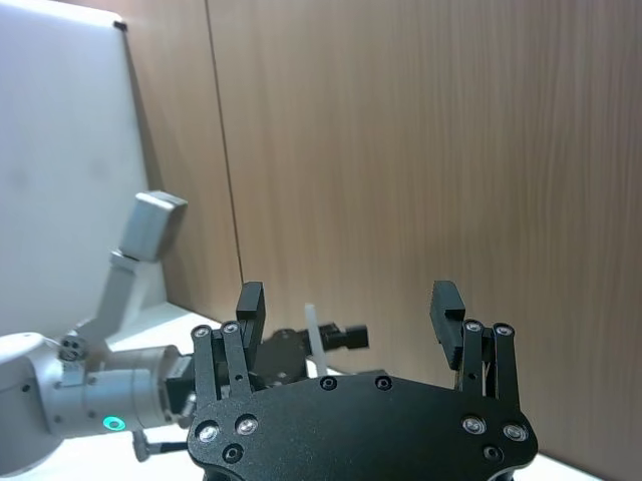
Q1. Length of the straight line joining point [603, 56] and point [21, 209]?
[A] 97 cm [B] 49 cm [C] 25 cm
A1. [A] 97 cm

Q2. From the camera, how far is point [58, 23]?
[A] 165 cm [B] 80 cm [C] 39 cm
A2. [B] 80 cm

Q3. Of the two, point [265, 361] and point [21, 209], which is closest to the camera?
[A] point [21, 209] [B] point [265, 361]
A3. [B] point [265, 361]

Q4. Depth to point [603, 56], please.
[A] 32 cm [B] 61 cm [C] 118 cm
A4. [A] 32 cm

